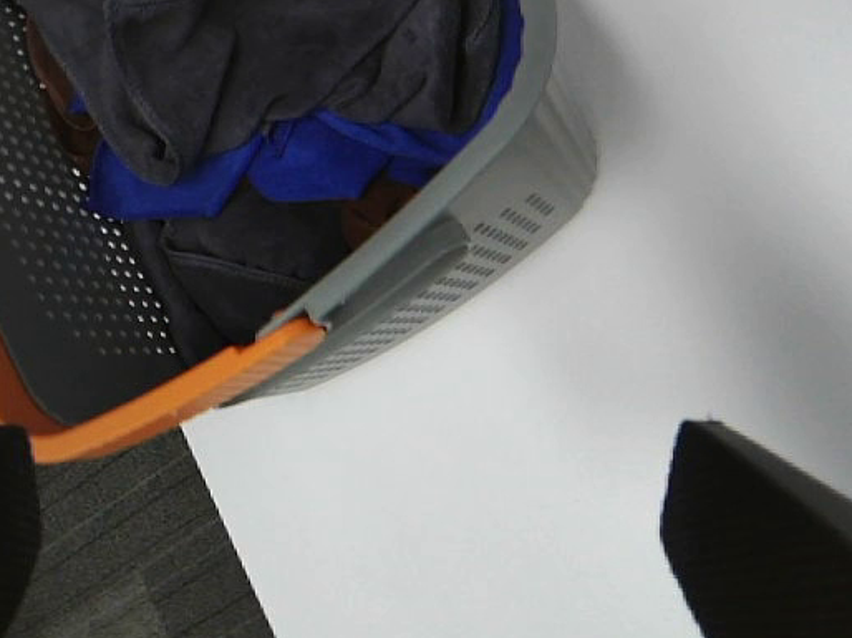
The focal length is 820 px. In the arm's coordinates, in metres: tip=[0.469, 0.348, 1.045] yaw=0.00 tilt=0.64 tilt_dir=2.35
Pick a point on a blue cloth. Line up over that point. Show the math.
Blue cloth: pixel (307, 161)
Going straight down, the gripper lands at: (636, 381)
Gap right in the image ≈ -0.149 m
Gap up in the image ≈ 0.107 m
Image right, in the arm's axes = (cos(yaw), sin(yaw)) = (cos(0.00), sin(0.00)) = (1.000, 0.000)
Image up, in the arm's axes = (-sin(yaw), cos(yaw)) = (0.000, 1.000)
Move = gap right × image right + gap up × image up = -0.149 × (1.000, 0.000) + 0.107 × (0.000, 1.000) = (-0.149, 0.107) m
Goal = tip + move = (0.469, 0.348) + (-0.149, 0.107) = (0.320, 0.455) m
Distance to move = √((-0.149)² + 0.107²) = 0.183 m
Lined up already (within 0.02 m)? 0.183 ≥ 0.02, so no
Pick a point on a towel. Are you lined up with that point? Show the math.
Towel: pixel (257, 22)
Going straight down, the gripper lands at: (636, 381)
Gap right in the image ≈ -0.168 m
Gap up in the image ≈ 0.174 m
Image right, in the arm's axes = (cos(yaw), sin(yaw)) = (cos(0.00), sin(0.00)) = (1.000, 0.000)
Image up, in the arm's axes = (-sin(yaw), cos(yaw)) = (0.000, 1.000)
Move = gap right × image right + gap up × image up = -0.168 × (1.000, 0.000) + 0.174 × (0.000, 1.000) = (-0.168, 0.174) m
Goal = tip + move = (0.469, 0.348) + (-0.168, 0.174) = (0.301, 0.522) m
Distance to move = √((-0.168)² + 0.174²) = 0.242 m
Lined up (within 0.02 m)? 0.242 ≥ 0.02, so no
